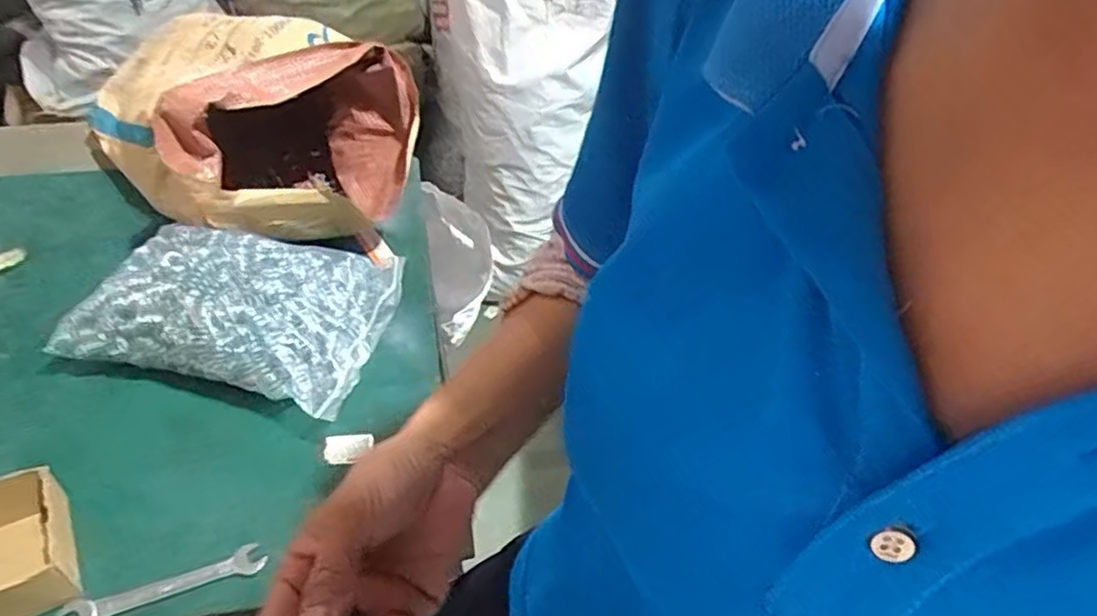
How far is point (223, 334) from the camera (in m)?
0.60
